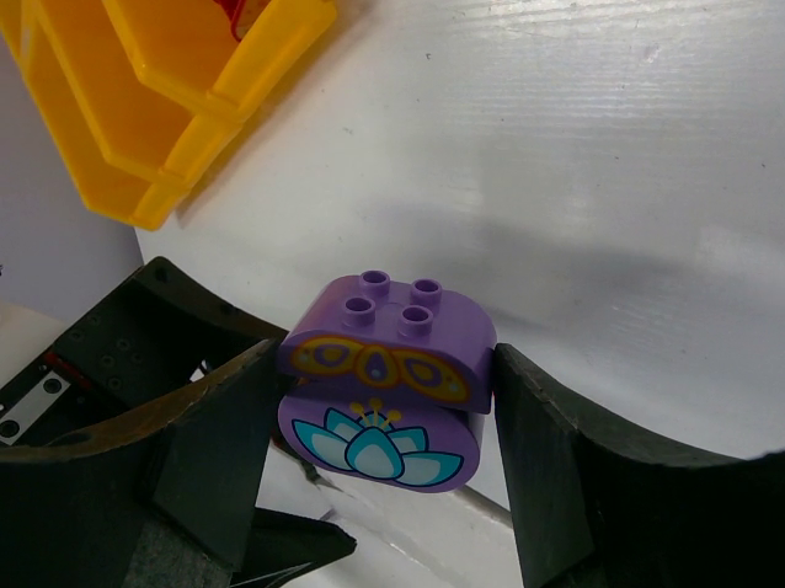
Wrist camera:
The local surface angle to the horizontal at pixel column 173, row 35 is 87°.
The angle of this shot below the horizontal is 41°.
